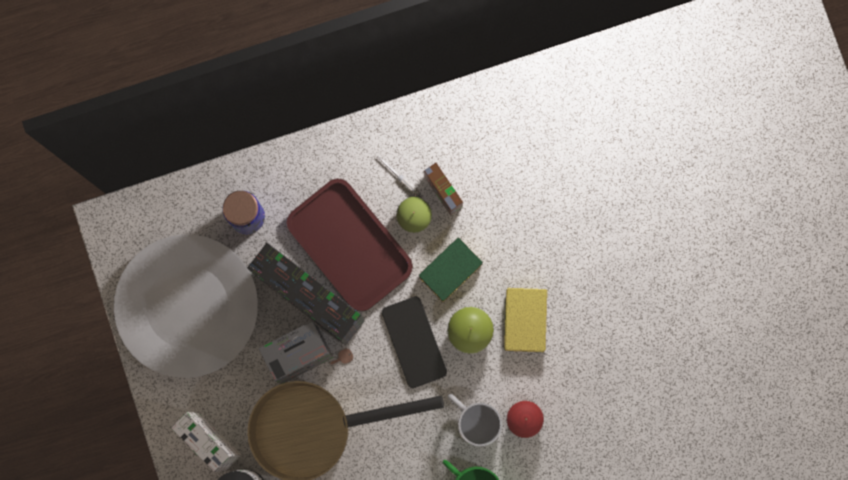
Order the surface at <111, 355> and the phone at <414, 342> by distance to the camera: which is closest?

That's the phone at <414, 342>.

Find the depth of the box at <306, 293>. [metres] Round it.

3.0m, roughly.

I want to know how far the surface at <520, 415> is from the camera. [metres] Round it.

Roughly 3.1m from the viewpoint.

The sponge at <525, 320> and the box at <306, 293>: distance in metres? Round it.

It comes to 0.4m.

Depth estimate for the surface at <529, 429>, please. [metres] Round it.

Roughly 3.1m.

